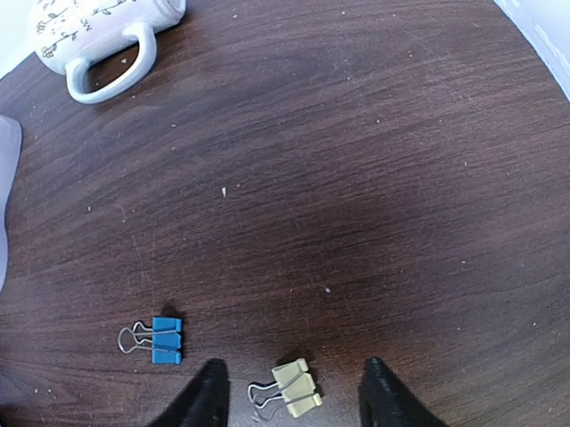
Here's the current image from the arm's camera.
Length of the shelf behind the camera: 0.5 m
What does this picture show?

It shows a dark wooden surface with a blue binder clip, a pale yellow binder clip and a white patterned mug lying on its side, with the dark tips of a gripper at the bottom edge.

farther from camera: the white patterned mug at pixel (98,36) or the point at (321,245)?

The white patterned mug at pixel (98,36).

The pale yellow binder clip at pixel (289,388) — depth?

Roughly 128 millimetres.

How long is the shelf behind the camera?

0.5 m

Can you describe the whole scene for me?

A dark brown wood-grain surface fills most of the view, with a few small pale specks on it. A blue binder clip and a pale yellow one lie near the bottom, and a white mug with a pattern rests on its side at the top left. Two dark gripper fingers reach in from the bottom edge, on either side of the yellow clip, and pale objects or surfaces show at the left edge and upper corners.

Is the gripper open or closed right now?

The gripper is open.

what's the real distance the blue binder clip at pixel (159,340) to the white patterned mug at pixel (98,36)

Roughly 219 millimetres.

